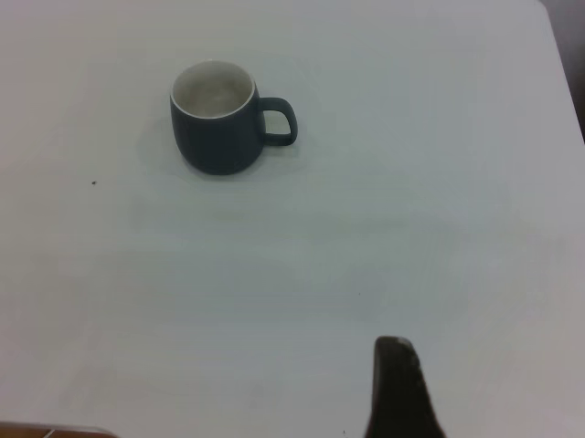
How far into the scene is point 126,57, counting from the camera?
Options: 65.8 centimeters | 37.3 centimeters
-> 65.8 centimeters
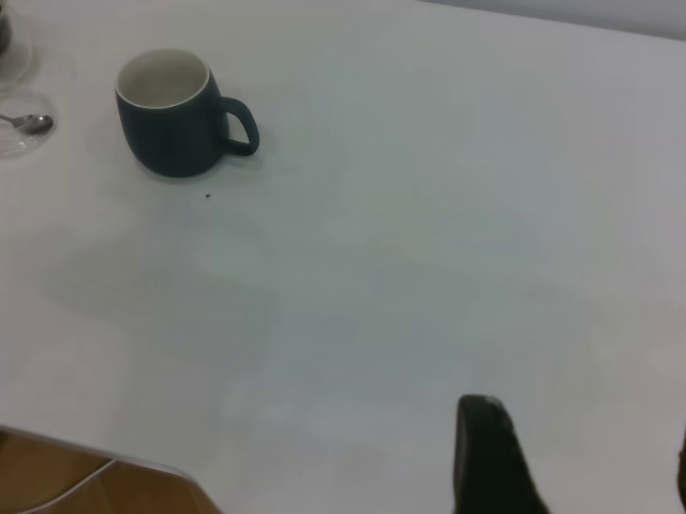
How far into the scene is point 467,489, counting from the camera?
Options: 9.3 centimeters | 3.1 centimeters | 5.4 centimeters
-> 9.3 centimeters
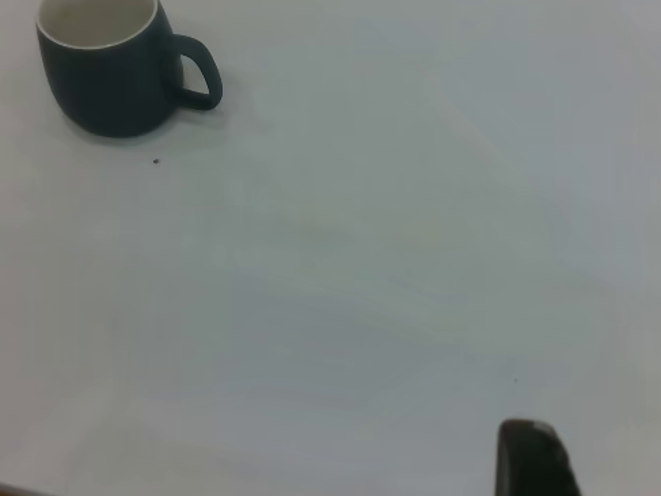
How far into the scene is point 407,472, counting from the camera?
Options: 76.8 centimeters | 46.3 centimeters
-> 46.3 centimeters
